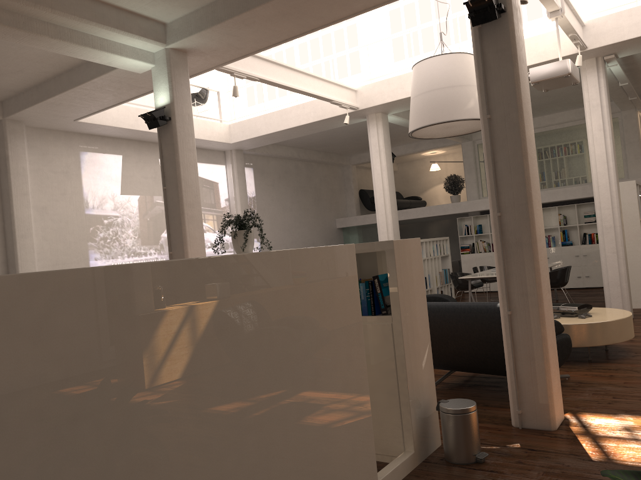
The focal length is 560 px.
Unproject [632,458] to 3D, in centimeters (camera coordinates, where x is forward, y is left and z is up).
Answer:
(440, -247, -174)

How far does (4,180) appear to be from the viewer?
10752 mm

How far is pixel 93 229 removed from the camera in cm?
1240

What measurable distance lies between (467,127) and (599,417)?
512 centimetres

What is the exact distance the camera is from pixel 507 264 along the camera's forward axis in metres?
5.33

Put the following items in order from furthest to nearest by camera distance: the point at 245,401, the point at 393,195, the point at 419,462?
1. the point at 393,195
2. the point at 419,462
3. the point at 245,401

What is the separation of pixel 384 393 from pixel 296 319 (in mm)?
1669

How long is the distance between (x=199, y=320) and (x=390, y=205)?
10.6 meters

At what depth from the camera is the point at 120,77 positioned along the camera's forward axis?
29.6ft

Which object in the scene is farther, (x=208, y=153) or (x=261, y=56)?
(x=208, y=153)

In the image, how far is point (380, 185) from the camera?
13.2 metres

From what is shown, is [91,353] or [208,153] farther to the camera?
[208,153]

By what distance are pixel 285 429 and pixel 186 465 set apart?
76 centimetres

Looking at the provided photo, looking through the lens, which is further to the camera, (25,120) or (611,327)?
(25,120)

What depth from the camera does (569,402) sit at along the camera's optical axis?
5.96 meters

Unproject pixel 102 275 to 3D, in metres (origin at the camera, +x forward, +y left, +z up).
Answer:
(2.42, 0.95, -0.16)

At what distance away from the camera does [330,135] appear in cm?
1695

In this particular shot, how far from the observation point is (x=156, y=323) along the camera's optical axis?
2629 mm

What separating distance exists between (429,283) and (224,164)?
6.68 m

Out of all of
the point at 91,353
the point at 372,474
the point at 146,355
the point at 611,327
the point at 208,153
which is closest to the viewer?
the point at 91,353

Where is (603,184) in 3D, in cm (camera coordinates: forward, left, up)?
(1047, -534, 106)

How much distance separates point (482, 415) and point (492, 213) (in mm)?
2132

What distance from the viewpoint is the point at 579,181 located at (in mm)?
16740
